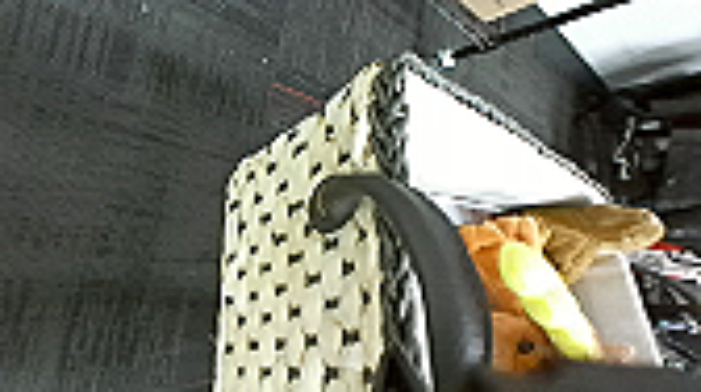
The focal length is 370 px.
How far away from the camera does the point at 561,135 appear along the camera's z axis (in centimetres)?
168.9

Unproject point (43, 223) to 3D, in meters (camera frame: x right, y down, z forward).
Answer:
(-0.420, 0.023, 0.517)

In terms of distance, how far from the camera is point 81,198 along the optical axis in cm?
54.5

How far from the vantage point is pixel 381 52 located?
0.96m

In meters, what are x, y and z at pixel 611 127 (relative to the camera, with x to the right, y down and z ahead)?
(1.399, -0.418, 1.956)

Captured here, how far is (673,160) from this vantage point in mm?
1252

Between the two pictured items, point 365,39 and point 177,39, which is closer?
point 177,39

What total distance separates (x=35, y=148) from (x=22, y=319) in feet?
0.77

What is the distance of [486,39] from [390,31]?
9.62 inches

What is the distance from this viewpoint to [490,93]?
1294mm

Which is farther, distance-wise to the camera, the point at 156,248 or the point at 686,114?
the point at 686,114

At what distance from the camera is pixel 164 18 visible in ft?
2.04

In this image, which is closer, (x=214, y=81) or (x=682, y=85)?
(x=214, y=81)

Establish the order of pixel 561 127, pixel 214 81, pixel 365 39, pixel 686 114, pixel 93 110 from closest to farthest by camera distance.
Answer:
pixel 93 110, pixel 214 81, pixel 365 39, pixel 686 114, pixel 561 127

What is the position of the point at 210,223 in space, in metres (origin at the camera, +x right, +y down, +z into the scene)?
(-0.242, 0.030, 0.670)

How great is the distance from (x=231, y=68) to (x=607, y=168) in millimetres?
1978

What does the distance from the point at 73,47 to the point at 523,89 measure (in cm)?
143.7

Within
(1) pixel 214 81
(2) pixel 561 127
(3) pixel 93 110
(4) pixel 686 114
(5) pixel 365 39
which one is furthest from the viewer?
(2) pixel 561 127

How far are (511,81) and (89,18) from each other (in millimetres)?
1310

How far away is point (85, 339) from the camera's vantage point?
547 millimetres

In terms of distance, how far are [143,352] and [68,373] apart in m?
0.10

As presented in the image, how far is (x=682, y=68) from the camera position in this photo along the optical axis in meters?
1.54

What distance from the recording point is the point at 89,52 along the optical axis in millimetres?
554
